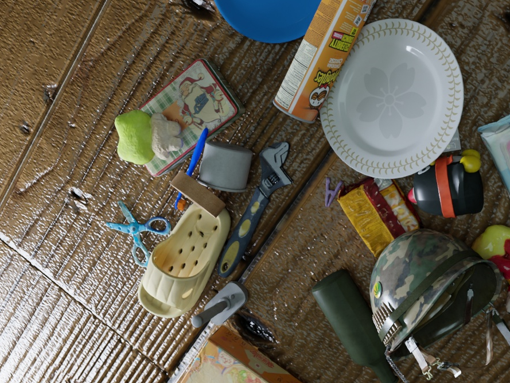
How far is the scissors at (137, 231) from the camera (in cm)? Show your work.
Edges: (118, 201), (167, 234)
Physical size across the line of sight ≈ 11.2 cm
Apparent size = √((167 - 118)² + (234 - 201)²) = 59 px
Focal length ≈ 530 px
Depth = focal length × physical size / apparent size = 530 × 11.2 / 59 = 100.6 cm
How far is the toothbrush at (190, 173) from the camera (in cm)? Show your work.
Edges: (204, 128), (178, 210)
Physical size across the line of sight ≈ 14.9 cm
Apparent size = √((204 - 178)² + (210 - 128)²) = 86 px
Depth = focal length × physical size / apparent size = 530 × 14.9 / 86 = 91.8 cm
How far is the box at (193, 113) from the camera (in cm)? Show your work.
Edges: (144, 165), (234, 94)
Physical size across the line of sight ≈ 19.8 cm
Apparent size = √((234 - 144)² + (165 - 94)²) = 115 px
Depth = focal length × physical size / apparent size = 530 × 19.8 / 115 = 91.3 cm
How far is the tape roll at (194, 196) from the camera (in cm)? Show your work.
Edges: (175, 176), (221, 211)
Physical size across the line of sight ≈ 9.6 cm
Apparent size = √((221 - 175)² + (211 - 176)²) = 58 px
Depth = focal length × physical size / apparent size = 530 × 9.6 / 58 = 87.7 cm
